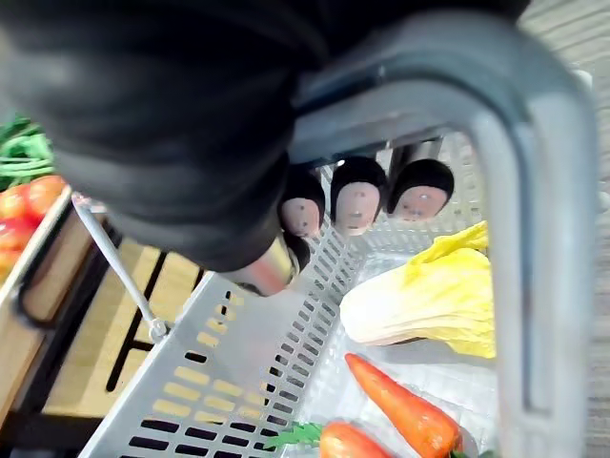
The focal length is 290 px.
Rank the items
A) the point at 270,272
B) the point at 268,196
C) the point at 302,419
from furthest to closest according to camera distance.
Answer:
the point at 302,419 > the point at 270,272 > the point at 268,196

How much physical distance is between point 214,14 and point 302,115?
0.026 metres

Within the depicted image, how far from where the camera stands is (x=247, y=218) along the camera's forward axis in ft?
0.228

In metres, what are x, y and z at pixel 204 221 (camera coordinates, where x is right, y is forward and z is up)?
(-0.021, 0.065, 0.004)

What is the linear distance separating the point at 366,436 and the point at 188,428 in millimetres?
157

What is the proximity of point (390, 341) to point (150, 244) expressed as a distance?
0.263 meters

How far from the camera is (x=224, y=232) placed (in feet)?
0.226

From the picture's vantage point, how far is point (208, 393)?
0.774 ft

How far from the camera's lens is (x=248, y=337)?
0.260m

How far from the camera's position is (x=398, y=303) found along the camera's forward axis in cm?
26.2

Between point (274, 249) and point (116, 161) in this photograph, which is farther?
point (274, 249)

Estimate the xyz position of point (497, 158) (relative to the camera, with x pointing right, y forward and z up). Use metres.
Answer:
(0.035, 0.051, 0.014)

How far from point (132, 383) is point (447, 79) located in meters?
0.238

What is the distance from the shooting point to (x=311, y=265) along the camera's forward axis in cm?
31.0

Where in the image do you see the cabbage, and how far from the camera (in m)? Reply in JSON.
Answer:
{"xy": [428, 298], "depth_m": 0.242}

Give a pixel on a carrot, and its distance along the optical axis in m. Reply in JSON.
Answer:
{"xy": [400, 413], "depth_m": 0.237}

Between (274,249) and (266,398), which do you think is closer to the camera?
(274,249)

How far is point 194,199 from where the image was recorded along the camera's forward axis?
0.058m

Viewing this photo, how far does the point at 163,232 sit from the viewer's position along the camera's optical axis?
67 mm
